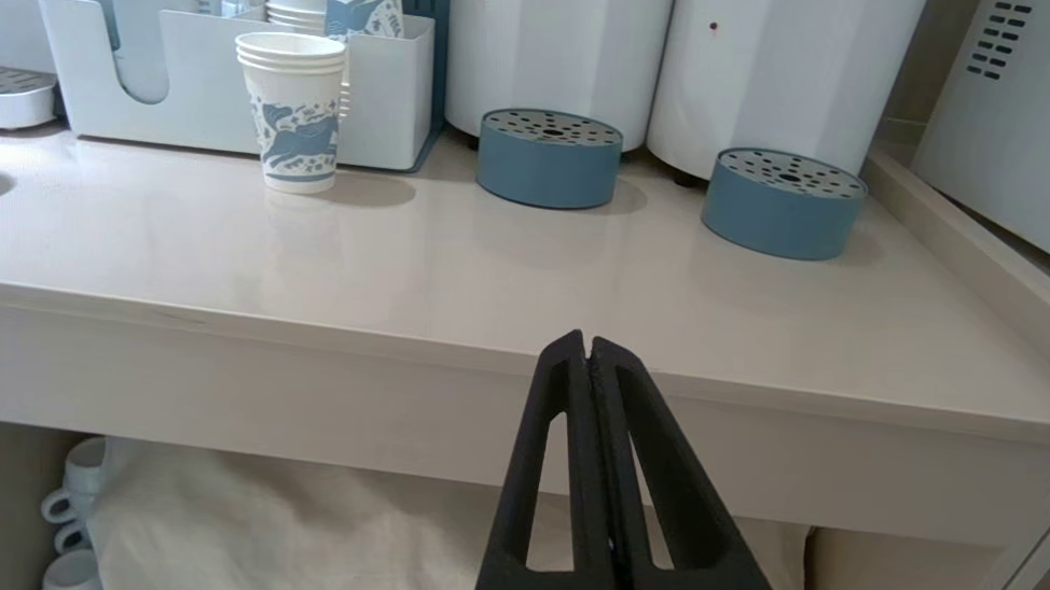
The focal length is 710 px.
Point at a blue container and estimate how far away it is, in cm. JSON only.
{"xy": [782, 204], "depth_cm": 52.0}
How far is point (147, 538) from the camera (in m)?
0.67
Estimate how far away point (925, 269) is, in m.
0.55
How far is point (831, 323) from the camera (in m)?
0.45
